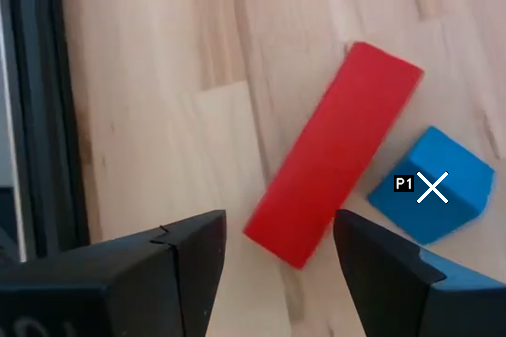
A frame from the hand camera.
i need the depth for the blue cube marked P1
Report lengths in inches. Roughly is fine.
Looks like 4 inches.
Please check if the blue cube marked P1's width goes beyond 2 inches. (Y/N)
N
